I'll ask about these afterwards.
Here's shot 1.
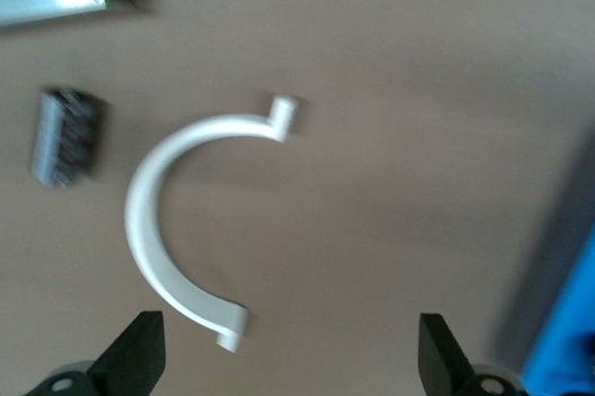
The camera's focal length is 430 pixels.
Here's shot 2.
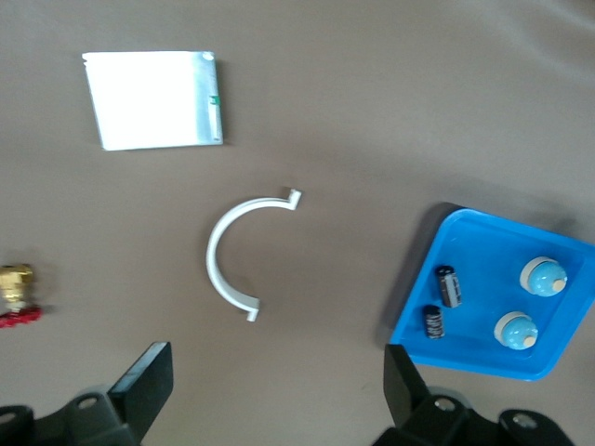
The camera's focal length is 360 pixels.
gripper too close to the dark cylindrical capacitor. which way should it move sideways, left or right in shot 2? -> Left.
